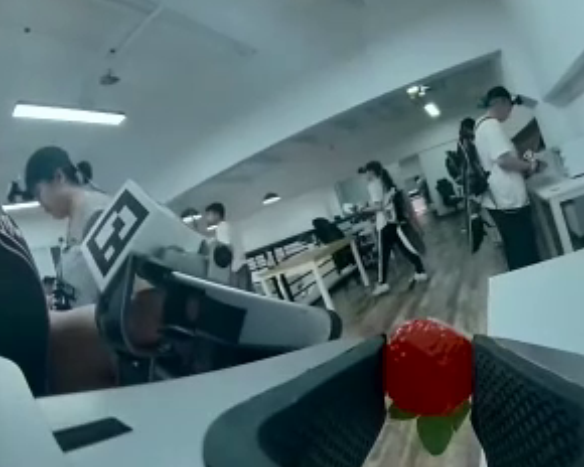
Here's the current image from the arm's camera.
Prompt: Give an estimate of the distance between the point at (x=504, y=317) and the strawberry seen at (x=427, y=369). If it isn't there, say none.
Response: 1.7 feet

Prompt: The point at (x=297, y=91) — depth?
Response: 10.9 feet

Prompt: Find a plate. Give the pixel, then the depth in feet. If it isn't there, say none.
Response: none

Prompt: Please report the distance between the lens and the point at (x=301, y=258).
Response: 12.4 feet

